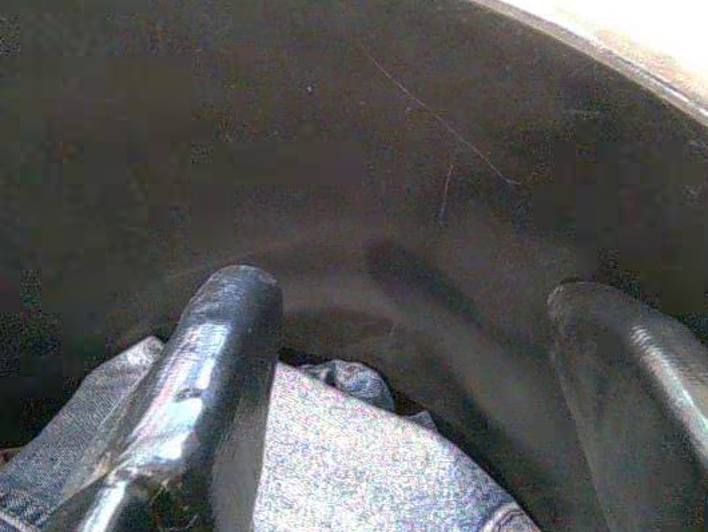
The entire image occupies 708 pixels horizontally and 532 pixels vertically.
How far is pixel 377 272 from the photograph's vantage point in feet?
0.606

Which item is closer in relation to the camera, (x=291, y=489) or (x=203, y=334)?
(x=203, y=334)

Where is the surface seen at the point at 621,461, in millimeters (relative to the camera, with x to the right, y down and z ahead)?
(38, 28, 77)

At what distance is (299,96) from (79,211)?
10.7 centimetres

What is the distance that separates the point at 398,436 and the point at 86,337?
14.9 cm

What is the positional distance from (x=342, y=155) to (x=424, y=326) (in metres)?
0.073

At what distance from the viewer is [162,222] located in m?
0.199

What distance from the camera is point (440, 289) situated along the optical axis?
167 mm

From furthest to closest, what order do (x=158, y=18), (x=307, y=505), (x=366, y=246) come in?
(x=307, y=505)
(x=366, y=246)
(x=158, y=18)

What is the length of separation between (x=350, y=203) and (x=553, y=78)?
7.7cm

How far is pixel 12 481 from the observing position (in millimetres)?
232

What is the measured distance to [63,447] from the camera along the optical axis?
0.246 m

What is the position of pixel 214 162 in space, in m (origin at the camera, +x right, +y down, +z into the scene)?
(-0.043, -0.032, 0.168)

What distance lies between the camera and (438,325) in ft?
0.605

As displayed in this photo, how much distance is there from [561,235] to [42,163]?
0.160 m

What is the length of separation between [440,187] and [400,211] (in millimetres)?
21

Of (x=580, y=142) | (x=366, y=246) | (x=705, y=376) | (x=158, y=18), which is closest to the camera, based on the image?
(x=705, y=376)

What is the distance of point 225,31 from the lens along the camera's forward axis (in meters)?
0.128

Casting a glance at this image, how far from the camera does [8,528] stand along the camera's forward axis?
21.0 cm

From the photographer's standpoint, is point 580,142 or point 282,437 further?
point 282,437

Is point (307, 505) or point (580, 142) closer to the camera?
point (580, 142)

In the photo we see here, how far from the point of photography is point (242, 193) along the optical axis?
17.7 centimetres

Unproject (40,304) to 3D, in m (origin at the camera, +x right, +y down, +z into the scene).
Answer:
(-0.132, 0.016, 0.233)
